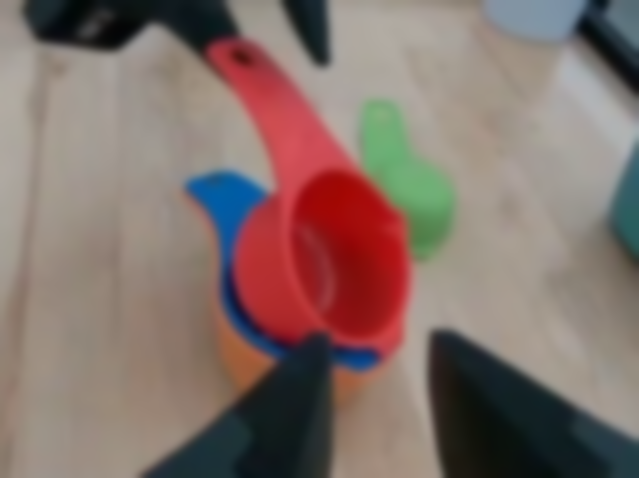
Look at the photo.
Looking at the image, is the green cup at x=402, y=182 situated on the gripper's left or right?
right
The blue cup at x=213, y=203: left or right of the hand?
left
